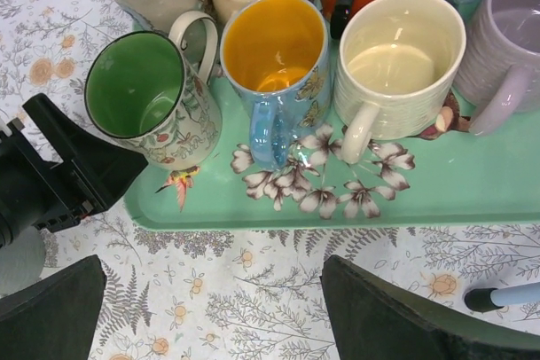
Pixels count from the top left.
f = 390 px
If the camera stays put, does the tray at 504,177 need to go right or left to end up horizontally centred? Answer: Left
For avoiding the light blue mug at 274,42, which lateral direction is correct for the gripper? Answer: Left
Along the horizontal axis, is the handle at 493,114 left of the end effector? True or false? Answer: False
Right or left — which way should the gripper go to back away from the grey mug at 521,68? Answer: Left
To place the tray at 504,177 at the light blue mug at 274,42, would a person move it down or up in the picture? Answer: Up
